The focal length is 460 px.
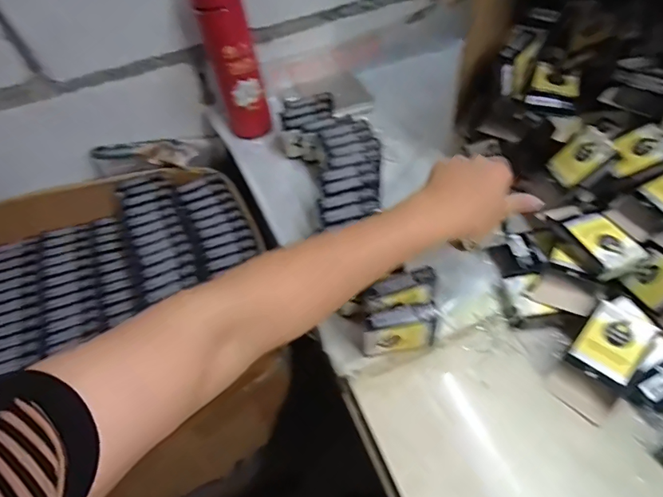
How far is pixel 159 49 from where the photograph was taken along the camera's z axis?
0.683 metres

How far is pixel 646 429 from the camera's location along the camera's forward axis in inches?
15.55

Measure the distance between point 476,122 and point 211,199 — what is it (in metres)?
0.382

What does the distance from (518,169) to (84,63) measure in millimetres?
584

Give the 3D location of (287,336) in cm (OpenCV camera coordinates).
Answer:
(-3.4, 6.9, 36.5)

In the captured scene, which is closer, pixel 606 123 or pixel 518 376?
pixel 518 376

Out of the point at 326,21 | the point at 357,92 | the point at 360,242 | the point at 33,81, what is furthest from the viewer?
the point at 357,92

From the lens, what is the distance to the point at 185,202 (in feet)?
2.179

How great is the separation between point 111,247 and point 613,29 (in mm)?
709

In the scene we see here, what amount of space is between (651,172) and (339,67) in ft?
1.659

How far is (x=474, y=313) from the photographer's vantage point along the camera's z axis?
18.85 inches

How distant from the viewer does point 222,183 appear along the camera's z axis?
68.5 centimetres

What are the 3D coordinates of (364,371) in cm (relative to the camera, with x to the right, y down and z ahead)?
(3.3, 12.0, 45.3)

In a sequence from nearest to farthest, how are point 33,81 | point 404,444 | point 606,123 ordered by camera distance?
point 404,444
point 606,123
point 33,81

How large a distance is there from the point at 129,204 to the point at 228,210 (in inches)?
5.58

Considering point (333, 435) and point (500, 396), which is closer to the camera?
point (500, 396)

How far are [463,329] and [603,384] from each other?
0.130 meters

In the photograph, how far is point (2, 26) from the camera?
0.543 metres

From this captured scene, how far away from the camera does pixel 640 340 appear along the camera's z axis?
1.292ft

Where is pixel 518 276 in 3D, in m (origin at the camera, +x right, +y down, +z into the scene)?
(0.201, 0.029, 0.482)

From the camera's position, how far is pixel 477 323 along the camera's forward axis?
473 mm

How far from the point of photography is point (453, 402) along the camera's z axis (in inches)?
16.86

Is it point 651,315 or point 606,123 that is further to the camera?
point 606,123
